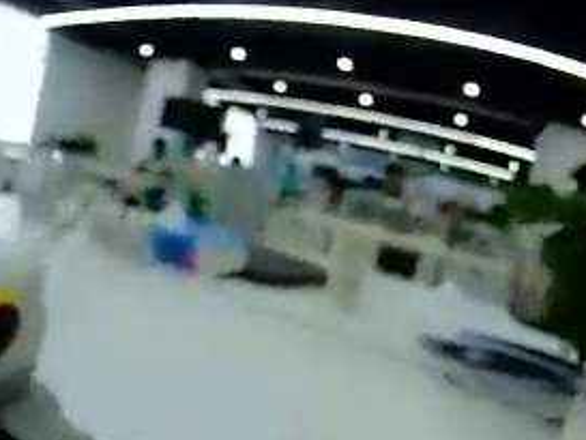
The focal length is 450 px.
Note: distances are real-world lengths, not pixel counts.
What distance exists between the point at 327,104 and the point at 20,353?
218.92 inches

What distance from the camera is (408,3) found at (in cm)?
353.7

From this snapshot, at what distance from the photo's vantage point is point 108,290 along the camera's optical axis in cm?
48.9

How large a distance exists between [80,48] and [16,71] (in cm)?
97.5

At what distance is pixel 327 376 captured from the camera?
400 millimetres

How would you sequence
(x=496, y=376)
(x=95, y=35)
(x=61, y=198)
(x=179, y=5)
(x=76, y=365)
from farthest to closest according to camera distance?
(x=95, y=35) > (x=179, y=5) > (x=61, y=198) > (x=496, y=376) > (x=76, y=365)

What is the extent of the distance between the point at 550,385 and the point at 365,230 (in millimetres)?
361

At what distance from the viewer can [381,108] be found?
5.473m

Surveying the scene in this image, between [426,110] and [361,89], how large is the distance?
2.770ft

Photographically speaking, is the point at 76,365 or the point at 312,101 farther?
the point at 312,101

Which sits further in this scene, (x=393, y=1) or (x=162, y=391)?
(x=393, y=1)

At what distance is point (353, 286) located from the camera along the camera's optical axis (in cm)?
70.2

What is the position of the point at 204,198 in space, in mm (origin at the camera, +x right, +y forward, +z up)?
(-228, 1176, 57)

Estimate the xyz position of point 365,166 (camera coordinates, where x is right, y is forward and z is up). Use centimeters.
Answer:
(89.1, 544.3, 64.6)

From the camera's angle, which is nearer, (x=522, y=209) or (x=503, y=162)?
(x=522, y=209)

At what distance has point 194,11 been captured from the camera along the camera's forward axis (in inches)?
166.13

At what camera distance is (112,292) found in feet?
1.598

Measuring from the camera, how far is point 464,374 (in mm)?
492

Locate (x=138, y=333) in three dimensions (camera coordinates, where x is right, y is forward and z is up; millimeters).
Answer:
(-138, 386, -103)

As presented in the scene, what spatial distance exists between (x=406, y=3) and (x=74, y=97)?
397.0 centimetres

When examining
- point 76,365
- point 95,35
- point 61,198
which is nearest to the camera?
point 76,365

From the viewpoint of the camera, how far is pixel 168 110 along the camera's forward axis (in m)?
4.153

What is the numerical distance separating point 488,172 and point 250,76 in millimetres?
3192
